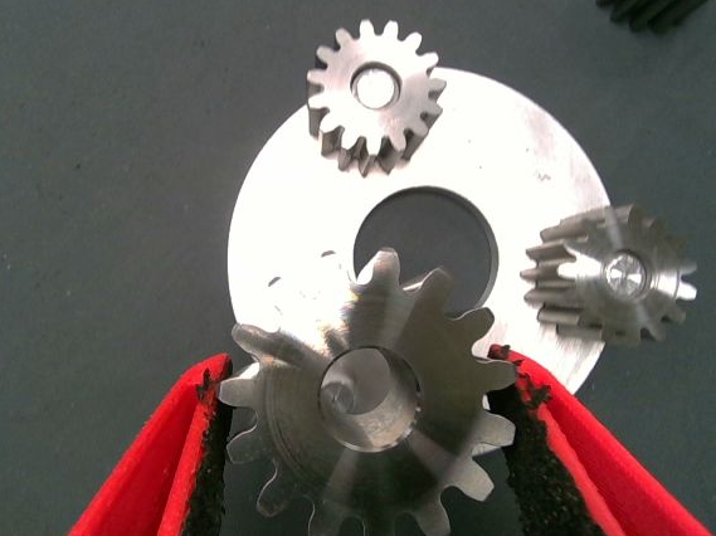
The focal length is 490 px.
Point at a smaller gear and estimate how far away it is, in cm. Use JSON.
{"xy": [373, 91], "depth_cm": 14.9}
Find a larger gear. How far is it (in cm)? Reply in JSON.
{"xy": [381, 451], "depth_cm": 7.6}
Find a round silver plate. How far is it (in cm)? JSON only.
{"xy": [496, 151], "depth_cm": 17.4}
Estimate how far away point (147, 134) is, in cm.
17.8
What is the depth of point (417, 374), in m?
0.08
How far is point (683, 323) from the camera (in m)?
0.18
